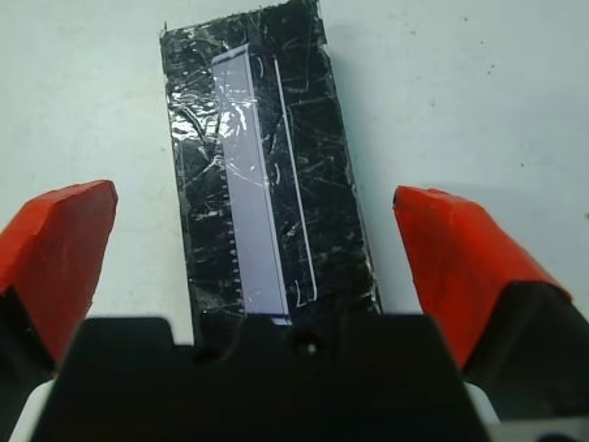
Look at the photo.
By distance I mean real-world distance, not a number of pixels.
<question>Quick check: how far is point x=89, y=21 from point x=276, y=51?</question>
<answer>approx. 9.4 cm</answer>
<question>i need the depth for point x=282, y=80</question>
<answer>approx. 13.8 cm</answer>
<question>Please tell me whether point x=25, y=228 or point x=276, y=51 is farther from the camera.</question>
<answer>point x=276, y=51</answer>
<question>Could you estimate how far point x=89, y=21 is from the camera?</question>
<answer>approx. 16.8 cm</answer>
